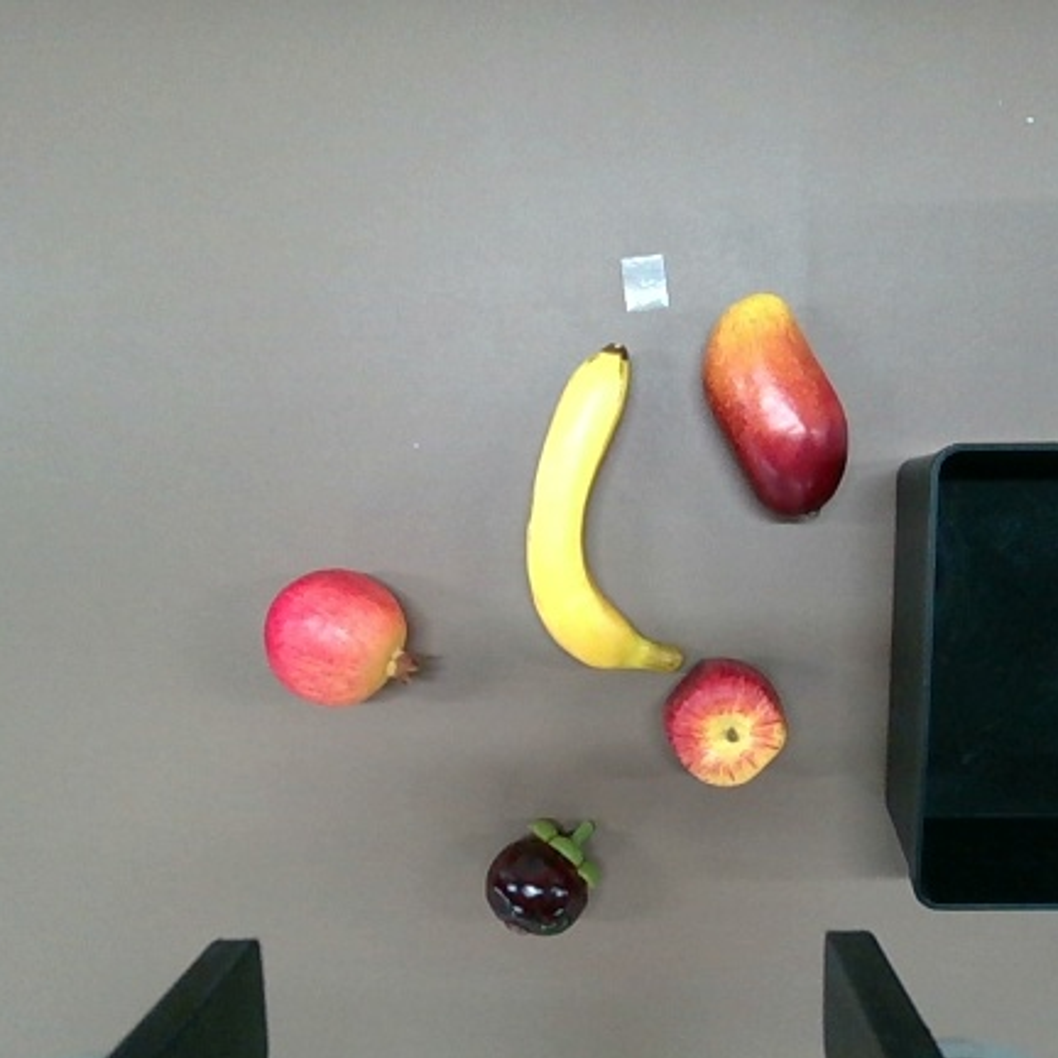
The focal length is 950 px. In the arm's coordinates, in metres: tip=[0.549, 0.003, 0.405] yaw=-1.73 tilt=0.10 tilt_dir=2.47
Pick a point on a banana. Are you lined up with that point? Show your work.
Banana: at (579, 613)
Going straight down, the gripper lands at: (627, 581)
Offset right in the image ≈ -0.026 m
Offset up in the image ≈ -0.013 m
Image right, in the arm's axes = (cos(yaw), sin(yaw)) = (cos(-1.73), sin(-1.73)) = (-0.159, -0.987)
Image up, in the arm's axes = (-sin(yaw), cos(yaw)) = (0.987, -0.159)
Move = offset right × image right + offset up × image up = -0.026 × (-0.159, -0.987) + (-0.013) × (0.987, -0.159) = (-0.009, 0.028) m
Target = tip + move = (0.549, 0.003) + (-0.009, 0.028) = (0.540, 0.031) m
Distance to move = √((-0.009)² + 0.028²) = 0.029 m
Lined up (within 0.02 m)? 0.029 ≥ 0.02, so no
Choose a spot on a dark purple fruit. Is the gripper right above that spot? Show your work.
Dark purple fruit: at (540, 875)
Going straight down, the gripper lands at: (627, 581)
Offset right in the image ≈ -0.052 m
Offset up in the image ≈ -0.165 m
Image right, in the arm's axes = (cos(yaw), sin(yaw)) = (cos(-1.73), sin(-1.73)) = (-0.159, -0.987)
Image up, in the arm's axes = (-sin(yaw), cos(yaw)) = (0.987, -0.159)
Move = offset right × image right + offset up × image up = -0.052 × (-0.159, -0.987) + (-0.165) × (0.987, -0.159) = (-0.155, 0.078) m
Target = tip + move = (0.549, 0.003) + (-0.155, 0.078) = (0.394, 0.081) m
Distance to move = √((-0.155)² + 0.078²) = 0.174 m
Lined up (within 0.02 m)? 0.174 ≥ 0.02, so no
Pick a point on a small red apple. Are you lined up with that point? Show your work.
Small red apple: at (726, 721)
Going straight down, the gripper lands at: (627, 581)
Offset right in the image ≈ 0.055 m
Offset up in the image ≈ -0.069 m
Image right, in the arm's axes = (cos(yaw), sin(yaw)) = (cos(-1.73), sin(-1.73)) = (-0.159, -0.987)
Image up, in the arm's axes = (-sin(yaw), cos(yaw)) = (0.987, -0.159)
Move = offset right × image right + offset up × image up = 0.055 × (-0.159, -0.987) + (-0.069) × (0.987, -0.159) = (-0.077, -0.043) m
Target = tip + move = (0.549, 0.003) + (-0.077, -0.043) = (0.472, -0.040) m
Distance to move = √((-0.077)² + (-0.043)²) = 0.088 m
Lined up (within 0.02 m)? 0.088 ≥ 0.02, so no
